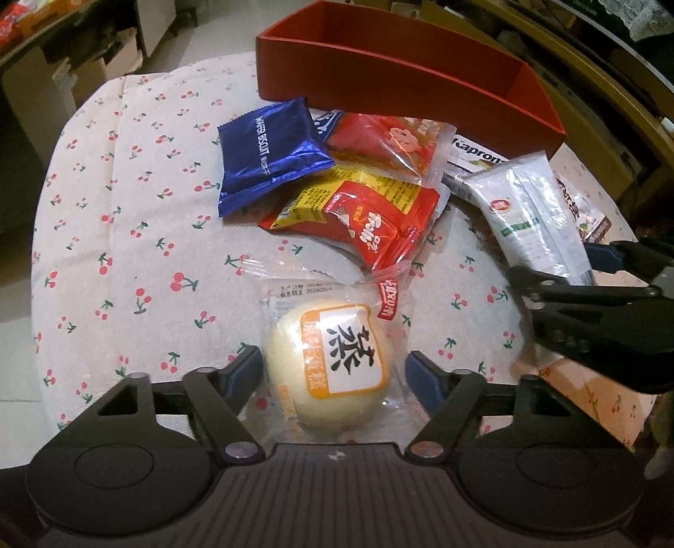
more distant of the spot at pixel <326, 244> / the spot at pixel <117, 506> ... spot at pixel <326, 244>
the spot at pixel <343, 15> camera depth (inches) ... 11.7
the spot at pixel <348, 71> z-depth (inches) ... 8.6
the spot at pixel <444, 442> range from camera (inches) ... 2.4
